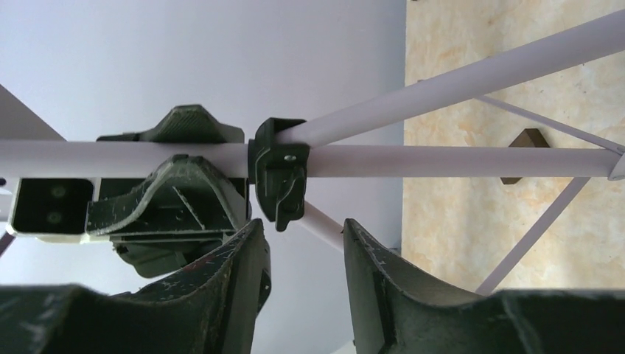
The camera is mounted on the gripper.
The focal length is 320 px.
[request] What is the distance between the camera and the spot at pixel [256, 18] (inches)?
[reply] 24.5
[request] How far does the camera sit from the spot at pixel [96, 161] (inches)?
[reply] 6.2
[request] From the camera, how far is the spot at pixel [336, 276] (inches)?
[reply] 28.5
[request] From the camera, how far is the spot at pixel [122, 161] (inches)?
[reply] 6.3
